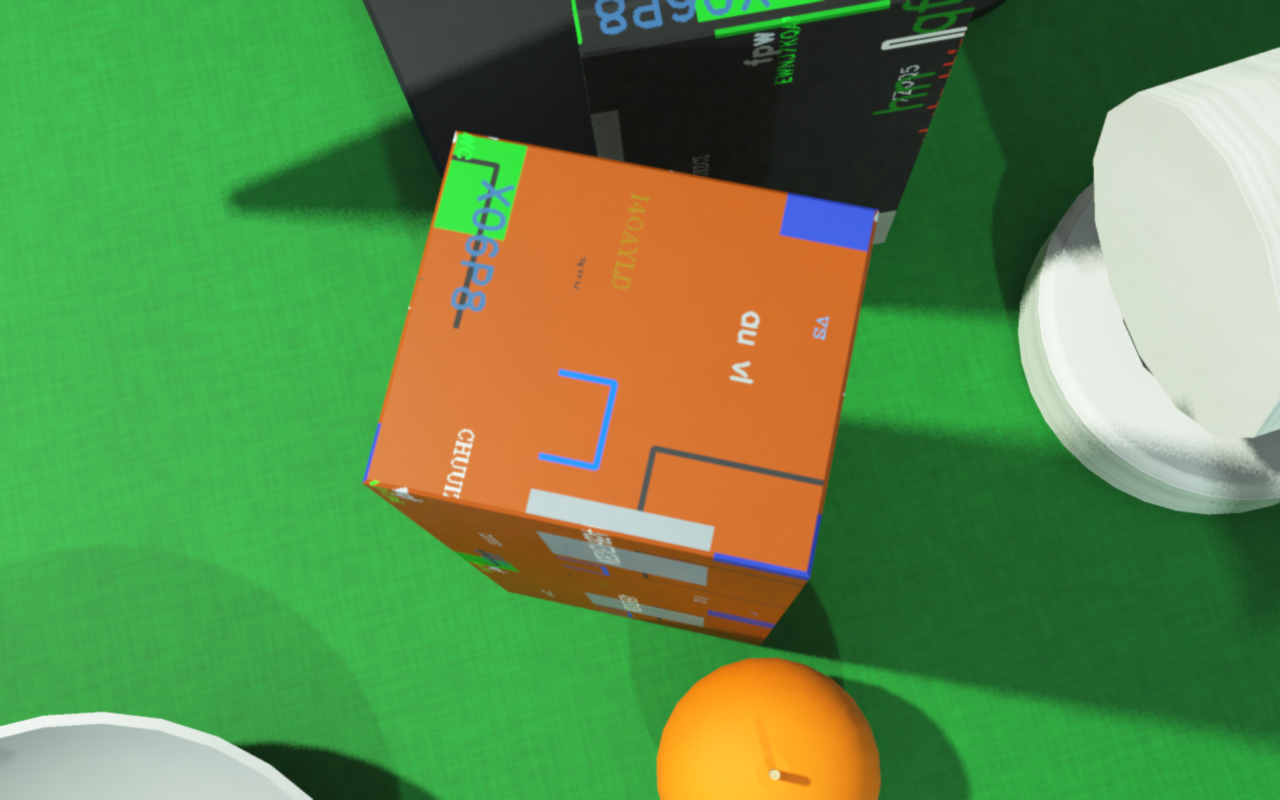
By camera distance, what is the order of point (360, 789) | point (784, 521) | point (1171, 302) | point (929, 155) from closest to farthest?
point (784, 521) → point (1171, 302) → point (360, 789) → point (929, 155)

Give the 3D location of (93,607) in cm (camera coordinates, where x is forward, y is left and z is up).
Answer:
(44.2, 17.5, -6.7)

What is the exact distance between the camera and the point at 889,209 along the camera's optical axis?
0.429 m

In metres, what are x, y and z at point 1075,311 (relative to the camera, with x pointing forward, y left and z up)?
(0.416, -0.132, 0.027)

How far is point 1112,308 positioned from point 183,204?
308 mm

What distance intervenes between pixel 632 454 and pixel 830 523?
20.6 centimetres

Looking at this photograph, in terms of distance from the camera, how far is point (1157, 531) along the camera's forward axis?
1.424 ft

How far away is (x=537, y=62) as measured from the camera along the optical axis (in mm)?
470

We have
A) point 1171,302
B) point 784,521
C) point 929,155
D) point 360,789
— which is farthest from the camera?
point 929,155

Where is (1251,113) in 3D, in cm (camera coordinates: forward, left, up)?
(30.3, -13.5, 6.3)

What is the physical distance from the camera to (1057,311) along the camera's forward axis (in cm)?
41.6

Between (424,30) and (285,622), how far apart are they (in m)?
0.205

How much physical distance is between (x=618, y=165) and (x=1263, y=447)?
9.61 inches

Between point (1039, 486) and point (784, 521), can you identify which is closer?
point (784, 521)

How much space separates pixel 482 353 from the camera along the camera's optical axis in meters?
0.250

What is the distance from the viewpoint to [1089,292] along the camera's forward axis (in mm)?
417

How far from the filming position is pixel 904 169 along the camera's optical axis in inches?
15.69

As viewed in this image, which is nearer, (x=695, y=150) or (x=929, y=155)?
(x=695, y=150)

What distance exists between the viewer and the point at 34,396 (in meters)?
0.459

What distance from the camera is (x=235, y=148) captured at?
477 millimetres

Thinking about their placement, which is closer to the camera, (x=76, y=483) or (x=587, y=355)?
(x=587, y=355)

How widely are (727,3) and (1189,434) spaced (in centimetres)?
20.1

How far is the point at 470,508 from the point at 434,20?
0.903ft
